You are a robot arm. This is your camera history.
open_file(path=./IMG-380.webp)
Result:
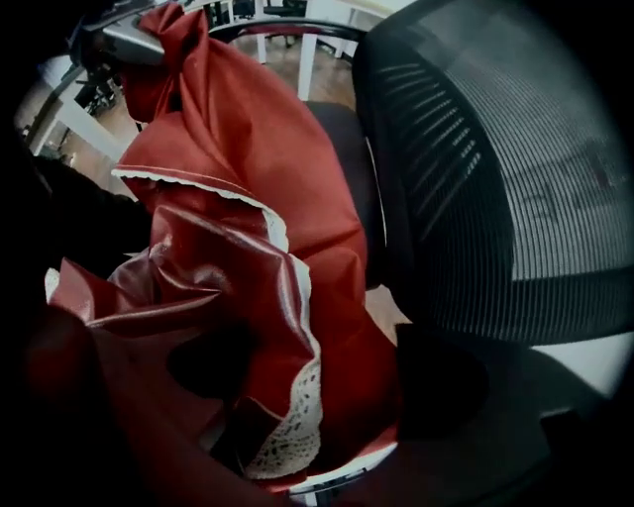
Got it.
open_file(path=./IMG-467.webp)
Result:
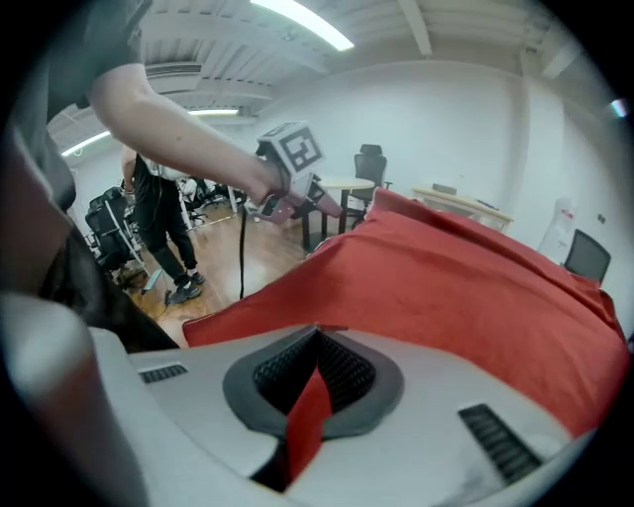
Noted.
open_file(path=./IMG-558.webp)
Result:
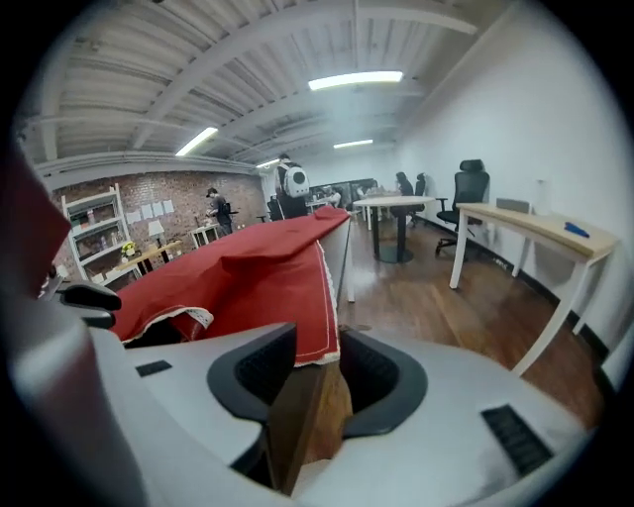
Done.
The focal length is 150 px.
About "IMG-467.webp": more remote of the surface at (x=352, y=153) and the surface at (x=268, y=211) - the surface at (x=352, y=153)
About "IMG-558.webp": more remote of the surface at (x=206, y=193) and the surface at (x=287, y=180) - the surface at (x=206, y=193)
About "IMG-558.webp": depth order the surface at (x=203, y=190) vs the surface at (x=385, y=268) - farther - the surface at (x=203, y=190)
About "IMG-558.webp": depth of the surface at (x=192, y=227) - 128 in
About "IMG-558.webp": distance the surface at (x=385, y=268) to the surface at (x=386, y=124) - 160 in
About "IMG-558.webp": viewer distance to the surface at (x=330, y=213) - 35 in
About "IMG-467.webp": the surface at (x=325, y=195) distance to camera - 10 in
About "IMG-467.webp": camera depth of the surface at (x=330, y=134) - 95 in
